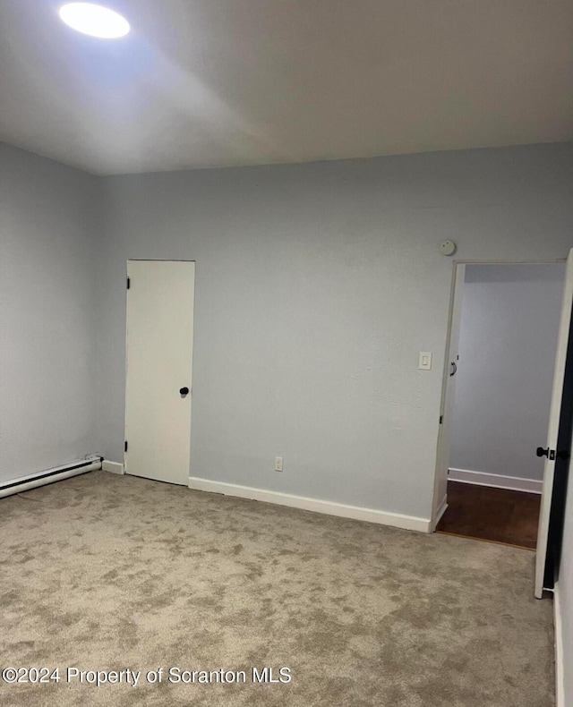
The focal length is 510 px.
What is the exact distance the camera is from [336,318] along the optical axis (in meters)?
3.69

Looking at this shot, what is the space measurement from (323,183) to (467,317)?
2.24 m

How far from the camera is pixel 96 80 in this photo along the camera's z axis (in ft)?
8.11

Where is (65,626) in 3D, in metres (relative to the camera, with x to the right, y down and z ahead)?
(-1.01, 1.25, 2.33)

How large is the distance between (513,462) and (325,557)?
266cm

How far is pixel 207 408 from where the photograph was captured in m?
4.17

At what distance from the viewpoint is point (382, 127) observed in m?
2.89

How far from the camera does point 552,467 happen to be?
269cm

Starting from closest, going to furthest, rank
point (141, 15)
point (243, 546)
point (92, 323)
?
point (141, 15) → point (243, 546) → point (92, 323)

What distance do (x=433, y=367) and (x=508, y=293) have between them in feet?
6.37

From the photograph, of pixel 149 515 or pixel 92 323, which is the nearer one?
pixel 149 515

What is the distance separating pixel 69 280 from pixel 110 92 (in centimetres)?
207

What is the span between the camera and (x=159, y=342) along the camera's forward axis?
14.2ft

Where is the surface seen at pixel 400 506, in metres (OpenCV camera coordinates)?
(0.81, 1.08, 3.60)

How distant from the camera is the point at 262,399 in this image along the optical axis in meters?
3.96

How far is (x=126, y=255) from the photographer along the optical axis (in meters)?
4.41

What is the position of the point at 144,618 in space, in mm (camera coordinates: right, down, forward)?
(-674, 1261, 2420)

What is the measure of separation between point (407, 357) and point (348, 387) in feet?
1.56

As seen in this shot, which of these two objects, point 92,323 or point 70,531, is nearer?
point 70,531

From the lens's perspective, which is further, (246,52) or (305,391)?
(305,391)

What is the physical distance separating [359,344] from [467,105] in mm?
1647

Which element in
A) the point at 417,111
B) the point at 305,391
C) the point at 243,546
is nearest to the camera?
the point at 417,111

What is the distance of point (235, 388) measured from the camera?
405cm
